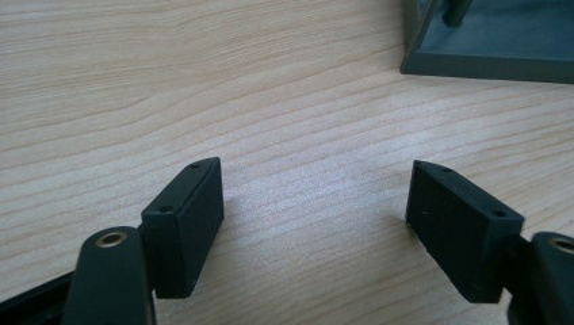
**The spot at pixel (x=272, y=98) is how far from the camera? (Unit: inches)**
5.3

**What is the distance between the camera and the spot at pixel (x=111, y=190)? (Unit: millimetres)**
112

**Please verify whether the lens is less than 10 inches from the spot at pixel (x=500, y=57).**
yep

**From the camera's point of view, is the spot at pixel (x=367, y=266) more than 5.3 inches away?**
nope

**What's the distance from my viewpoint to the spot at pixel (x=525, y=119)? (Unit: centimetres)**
13.4

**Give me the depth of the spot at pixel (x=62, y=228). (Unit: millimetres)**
105

